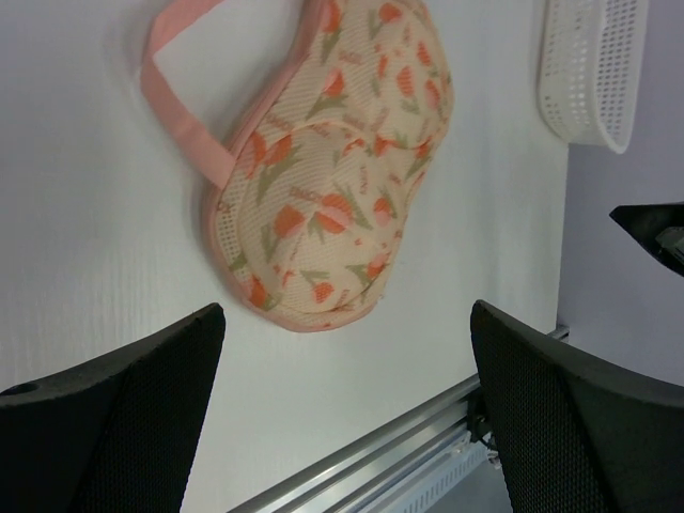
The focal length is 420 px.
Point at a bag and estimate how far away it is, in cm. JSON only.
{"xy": [316, 176], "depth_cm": 27.7}
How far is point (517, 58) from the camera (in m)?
0.567
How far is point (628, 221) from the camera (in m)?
0.397
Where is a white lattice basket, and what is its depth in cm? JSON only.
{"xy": [592, 52], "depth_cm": 55.1}
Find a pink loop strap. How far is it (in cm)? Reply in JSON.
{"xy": [203, 150], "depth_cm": 24.2}
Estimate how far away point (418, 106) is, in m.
0.347
